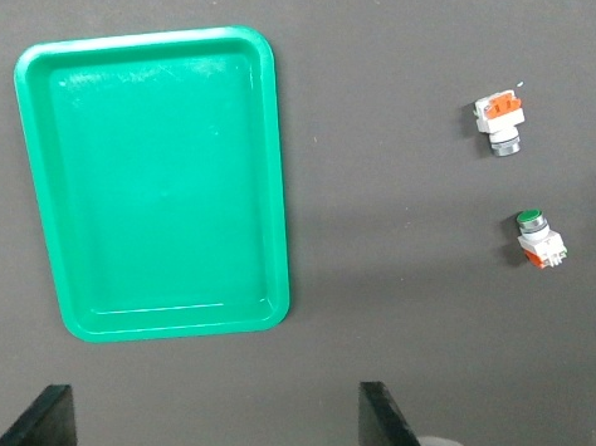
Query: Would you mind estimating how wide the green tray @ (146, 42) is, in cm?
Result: Close to 26.7 centimeters.
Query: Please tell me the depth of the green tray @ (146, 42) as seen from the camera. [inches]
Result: It's 19.2 inches away.
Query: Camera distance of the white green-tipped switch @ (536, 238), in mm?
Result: Close to 536 millimeters.
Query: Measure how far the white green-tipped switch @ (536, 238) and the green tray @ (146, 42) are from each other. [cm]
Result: Straight line: 46.8 centimeters.
